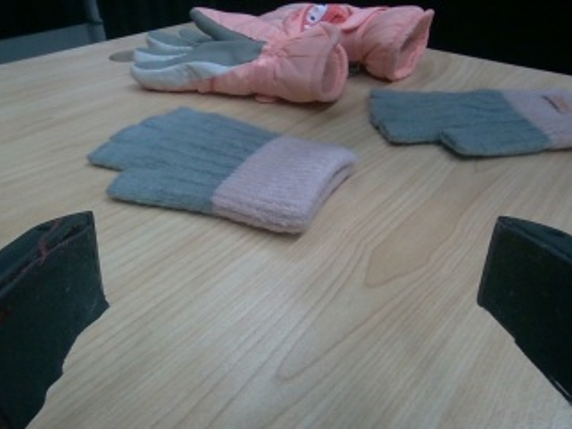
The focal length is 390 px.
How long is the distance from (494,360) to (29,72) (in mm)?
473

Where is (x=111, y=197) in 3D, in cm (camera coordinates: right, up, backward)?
(-10.1, 1.0, -21.6)

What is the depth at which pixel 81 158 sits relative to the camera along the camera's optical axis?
25.1cm

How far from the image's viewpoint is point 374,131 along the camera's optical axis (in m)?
0.292

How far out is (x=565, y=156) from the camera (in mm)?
270

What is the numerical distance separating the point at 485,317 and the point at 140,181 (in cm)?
18.2

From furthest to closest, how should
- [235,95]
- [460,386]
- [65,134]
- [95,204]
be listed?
[235,95] → [65,134] → [95,204] → [460,386]

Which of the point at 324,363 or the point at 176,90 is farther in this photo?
the point at 176,90

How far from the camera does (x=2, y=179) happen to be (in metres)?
0.228

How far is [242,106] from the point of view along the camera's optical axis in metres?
0.324

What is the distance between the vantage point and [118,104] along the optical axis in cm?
32.5

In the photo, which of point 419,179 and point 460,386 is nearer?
point 460,386

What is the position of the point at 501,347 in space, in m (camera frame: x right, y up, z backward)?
(0.080, -0.050, -0.151)

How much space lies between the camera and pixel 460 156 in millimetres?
266

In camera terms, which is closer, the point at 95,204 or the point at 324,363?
the point at 324,363

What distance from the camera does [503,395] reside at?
0.136 metres

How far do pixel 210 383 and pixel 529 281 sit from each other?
0.101m

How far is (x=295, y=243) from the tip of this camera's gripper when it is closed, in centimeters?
7.8

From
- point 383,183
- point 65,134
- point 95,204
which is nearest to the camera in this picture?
point 95,204

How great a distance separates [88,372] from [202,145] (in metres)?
0.153

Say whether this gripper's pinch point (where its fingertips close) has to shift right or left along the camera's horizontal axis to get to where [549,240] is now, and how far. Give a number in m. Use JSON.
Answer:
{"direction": "right", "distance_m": 0.050}

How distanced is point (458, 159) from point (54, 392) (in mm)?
254

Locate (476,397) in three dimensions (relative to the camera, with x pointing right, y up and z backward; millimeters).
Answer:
(63, -61, -135)

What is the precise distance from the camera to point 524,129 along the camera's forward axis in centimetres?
27.5

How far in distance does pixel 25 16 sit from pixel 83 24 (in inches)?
7.15

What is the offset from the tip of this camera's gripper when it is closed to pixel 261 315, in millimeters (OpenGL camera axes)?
(-10, -33, -43)

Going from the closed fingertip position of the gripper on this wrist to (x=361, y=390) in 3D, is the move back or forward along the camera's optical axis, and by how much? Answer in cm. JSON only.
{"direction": "forward", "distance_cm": 2.0}
